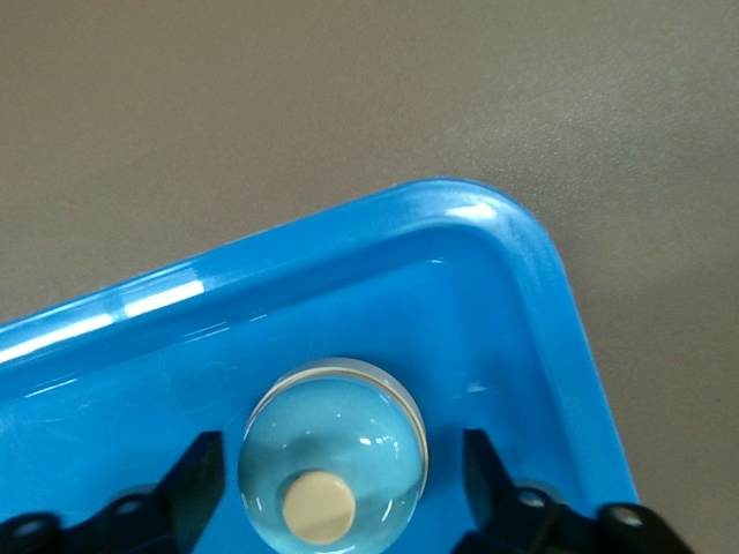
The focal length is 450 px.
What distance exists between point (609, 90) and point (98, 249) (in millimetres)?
195

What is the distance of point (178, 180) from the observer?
0.164m

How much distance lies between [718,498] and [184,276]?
0.654 ft

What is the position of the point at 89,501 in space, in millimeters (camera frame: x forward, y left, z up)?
(169, 108, -85)

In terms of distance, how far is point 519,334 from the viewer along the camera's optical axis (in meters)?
0.138

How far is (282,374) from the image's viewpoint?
0.534ft

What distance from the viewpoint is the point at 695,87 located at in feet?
0.506

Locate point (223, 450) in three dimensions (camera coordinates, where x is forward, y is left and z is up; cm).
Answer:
(15.3, 5.1, -5.9)

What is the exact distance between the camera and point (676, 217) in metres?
0.157

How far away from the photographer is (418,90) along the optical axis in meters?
0.159

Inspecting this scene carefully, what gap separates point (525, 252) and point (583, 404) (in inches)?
1.88

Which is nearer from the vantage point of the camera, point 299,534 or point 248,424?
point 299,534

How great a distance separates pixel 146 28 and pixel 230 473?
168mm

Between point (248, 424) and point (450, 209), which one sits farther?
point (248, 424)

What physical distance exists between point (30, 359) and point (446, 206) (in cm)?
13.3

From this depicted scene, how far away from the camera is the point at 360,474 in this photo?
12.6cm

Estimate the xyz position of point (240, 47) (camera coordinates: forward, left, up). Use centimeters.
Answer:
(16.1, 4.8, 8.4)

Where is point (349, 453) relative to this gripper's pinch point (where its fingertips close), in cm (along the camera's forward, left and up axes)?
(-3.7, -0.4, 1.0)

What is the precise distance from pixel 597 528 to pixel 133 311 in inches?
5.24

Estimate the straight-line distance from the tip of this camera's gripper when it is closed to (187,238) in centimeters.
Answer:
9.4

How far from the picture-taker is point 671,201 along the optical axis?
0.513ft

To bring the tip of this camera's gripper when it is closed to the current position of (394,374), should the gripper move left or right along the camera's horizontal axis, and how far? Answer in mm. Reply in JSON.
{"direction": "right", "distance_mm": 19}

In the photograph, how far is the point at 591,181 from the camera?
15.8 centimetres

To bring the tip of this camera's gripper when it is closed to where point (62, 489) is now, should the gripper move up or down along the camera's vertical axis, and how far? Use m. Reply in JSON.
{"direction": "down", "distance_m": 0.021}

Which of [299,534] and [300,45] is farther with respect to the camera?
[300,45]
